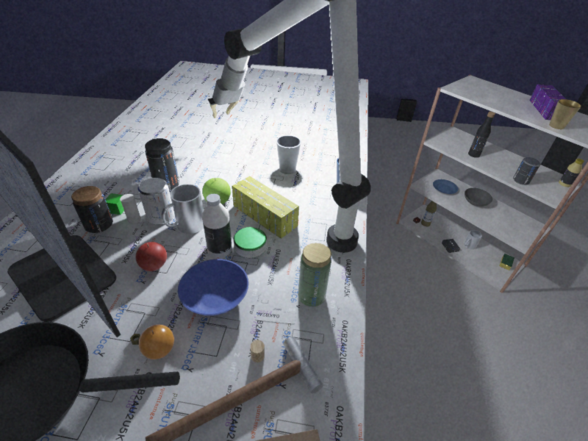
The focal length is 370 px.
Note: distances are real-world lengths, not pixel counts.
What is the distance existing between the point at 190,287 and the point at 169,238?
0.20 meters

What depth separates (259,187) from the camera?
1028 millimetres

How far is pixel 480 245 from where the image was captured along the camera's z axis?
224.6 cm

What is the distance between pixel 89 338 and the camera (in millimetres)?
753

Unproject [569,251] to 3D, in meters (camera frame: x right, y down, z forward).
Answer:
(1.691, 0.187, 2.264)

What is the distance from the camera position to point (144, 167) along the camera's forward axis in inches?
47.45

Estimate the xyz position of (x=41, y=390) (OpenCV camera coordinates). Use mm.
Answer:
(-458, 309, 669)

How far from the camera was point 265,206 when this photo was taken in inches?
38.10

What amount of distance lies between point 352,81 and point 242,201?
1.495ft

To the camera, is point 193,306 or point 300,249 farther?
point 300,249

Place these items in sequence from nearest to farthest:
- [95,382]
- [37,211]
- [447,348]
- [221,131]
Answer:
[37,211] → [95,382] → [221,131] → [447,348]

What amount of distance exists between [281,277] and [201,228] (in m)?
0.27

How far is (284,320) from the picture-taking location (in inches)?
31.61

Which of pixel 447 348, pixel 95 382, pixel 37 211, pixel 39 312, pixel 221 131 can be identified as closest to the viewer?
pixel 37 211

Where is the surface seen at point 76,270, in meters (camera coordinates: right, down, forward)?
(-0.339, 0.077, 0.575)

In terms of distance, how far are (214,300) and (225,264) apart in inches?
3.46

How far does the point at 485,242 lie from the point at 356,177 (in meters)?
1.79

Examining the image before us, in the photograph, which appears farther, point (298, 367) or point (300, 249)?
point (300, 249)

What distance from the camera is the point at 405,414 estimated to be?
1.51 meters

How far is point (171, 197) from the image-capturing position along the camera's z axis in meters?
0.93

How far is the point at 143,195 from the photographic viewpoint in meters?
0.94

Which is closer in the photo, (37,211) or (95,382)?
(37,211)

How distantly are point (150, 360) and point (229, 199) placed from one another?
0.52 metres
